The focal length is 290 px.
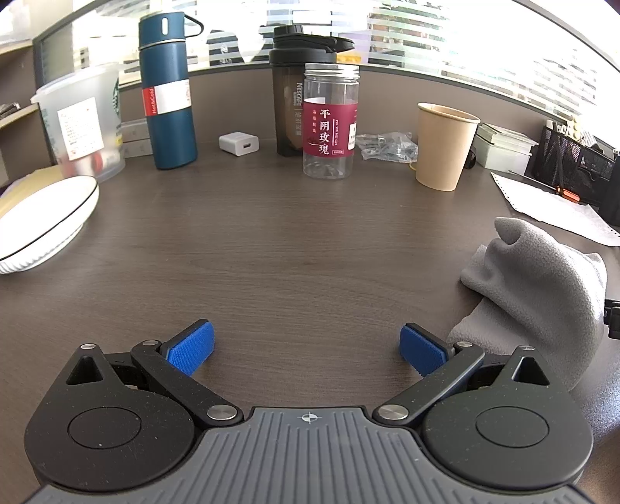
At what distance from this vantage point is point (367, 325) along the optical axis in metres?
0.167

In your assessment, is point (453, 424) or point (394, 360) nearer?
point (453, 424)

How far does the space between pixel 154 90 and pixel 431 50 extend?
432 millimetres

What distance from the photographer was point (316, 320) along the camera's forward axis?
17.0 cm

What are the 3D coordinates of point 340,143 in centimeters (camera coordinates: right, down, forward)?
(3.5, -12.8, 30.1)

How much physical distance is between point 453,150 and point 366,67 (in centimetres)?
22.1

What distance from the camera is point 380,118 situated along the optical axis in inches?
17.16

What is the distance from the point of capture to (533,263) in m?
0.143

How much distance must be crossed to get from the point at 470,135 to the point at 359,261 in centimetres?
21.5

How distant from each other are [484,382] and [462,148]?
0.289 m

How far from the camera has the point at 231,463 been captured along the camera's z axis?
1.70 inches

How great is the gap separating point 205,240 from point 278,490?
21.9 centimetres

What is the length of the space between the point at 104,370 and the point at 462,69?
0.575m

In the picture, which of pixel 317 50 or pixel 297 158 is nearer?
pixel 317 50

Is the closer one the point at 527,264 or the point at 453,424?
the point at 453,424

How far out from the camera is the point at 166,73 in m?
0.287

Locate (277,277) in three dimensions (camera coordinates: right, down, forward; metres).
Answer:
(-0.021, 0.012, 0.200)

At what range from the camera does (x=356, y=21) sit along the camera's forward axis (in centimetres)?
34.5

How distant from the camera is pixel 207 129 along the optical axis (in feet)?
1.489

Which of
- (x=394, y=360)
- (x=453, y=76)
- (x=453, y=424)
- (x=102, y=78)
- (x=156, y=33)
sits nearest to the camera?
(x=453, y=424)

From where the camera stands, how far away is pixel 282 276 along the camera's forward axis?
0.201 m

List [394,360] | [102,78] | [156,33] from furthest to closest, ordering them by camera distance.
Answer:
[102,78], [156,33], [394,360]

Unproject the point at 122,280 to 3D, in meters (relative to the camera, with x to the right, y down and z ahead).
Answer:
(-0.145, 0.017, 0.193)
